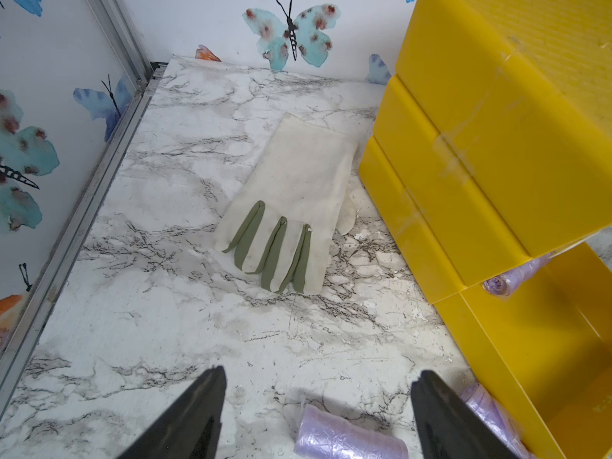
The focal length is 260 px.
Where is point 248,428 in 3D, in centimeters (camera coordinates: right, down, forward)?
(-5.7, 18.4, 25.2)

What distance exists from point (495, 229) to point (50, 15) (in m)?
0.555

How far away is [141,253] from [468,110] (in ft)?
1.198

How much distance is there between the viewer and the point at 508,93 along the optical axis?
0.526 ft

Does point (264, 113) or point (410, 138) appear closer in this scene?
point (410, 138)

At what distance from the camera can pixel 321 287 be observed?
314mm

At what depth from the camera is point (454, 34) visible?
0.603 ft

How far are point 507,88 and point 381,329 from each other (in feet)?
0.789

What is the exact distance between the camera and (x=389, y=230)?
34.4 centimetres

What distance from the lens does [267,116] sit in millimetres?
432

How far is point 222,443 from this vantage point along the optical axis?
9.71 inches

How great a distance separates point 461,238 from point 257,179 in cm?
26.4

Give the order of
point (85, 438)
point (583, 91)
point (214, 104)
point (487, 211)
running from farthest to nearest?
point (214, 104) → point (85, 438) → point (487, 211) → point (583, 91)

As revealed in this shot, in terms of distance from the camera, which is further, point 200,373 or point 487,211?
point 200,373

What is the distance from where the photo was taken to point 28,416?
25.0 centimetres

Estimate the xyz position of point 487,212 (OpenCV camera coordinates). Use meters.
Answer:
(0.142, -0.013, 0.196)

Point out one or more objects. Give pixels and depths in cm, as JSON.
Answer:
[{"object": "cream glove", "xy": [295, 191], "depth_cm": 36.4}]

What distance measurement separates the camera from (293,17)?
0.419 m
